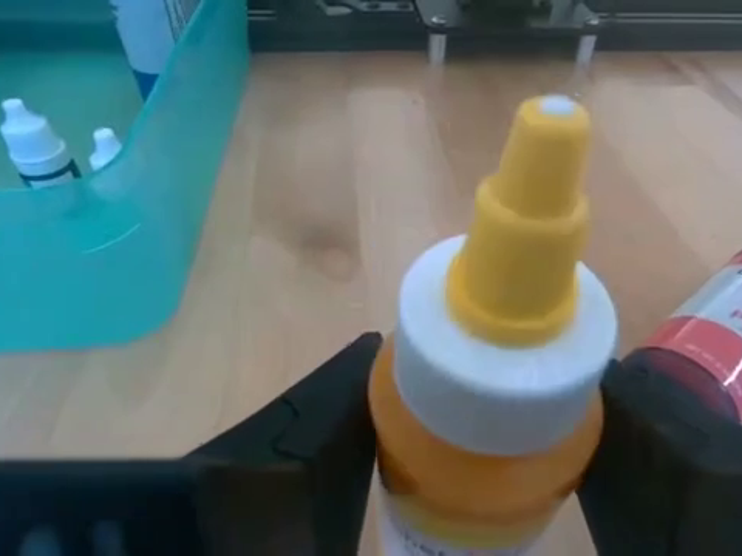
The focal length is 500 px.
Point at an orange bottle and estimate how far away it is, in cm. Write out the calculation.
Position in the image: (498, 348)
Opposite edges: (398, 325), (616, 325)
Apparent size = 616 − 398 = 218 px
Physical size ≈ 2.6 cm
Depth = focal length × physical size / apparent size = 500 × 2.6 / 218 = 6.0 cm
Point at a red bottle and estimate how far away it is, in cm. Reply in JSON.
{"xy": [728, 345], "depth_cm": 13.5}
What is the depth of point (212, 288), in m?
0.182
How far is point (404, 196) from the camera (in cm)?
22.7
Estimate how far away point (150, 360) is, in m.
0.159
